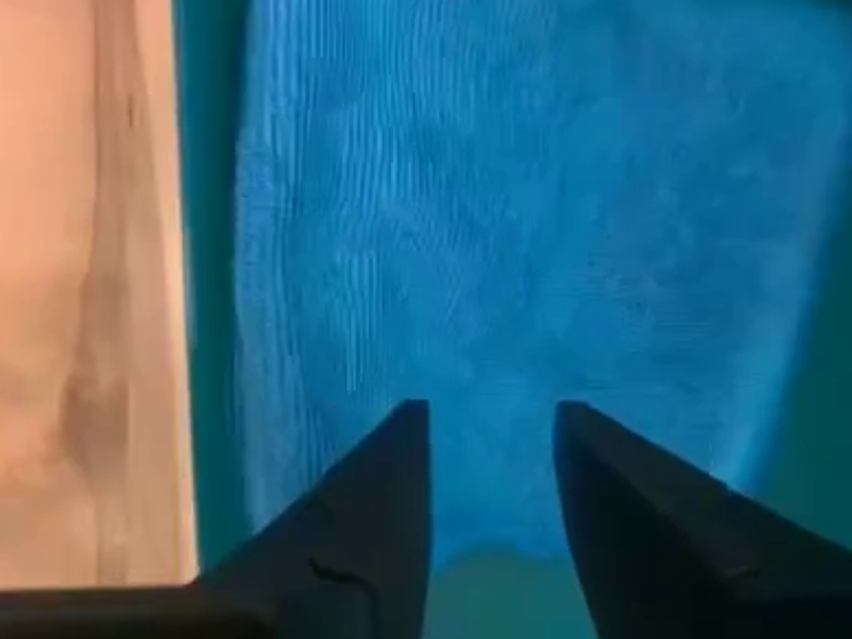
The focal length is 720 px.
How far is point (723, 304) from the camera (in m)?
0.181
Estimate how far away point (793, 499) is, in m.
0.188
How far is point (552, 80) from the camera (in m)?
0.177
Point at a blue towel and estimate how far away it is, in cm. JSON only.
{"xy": [556, 126], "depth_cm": 17.8}
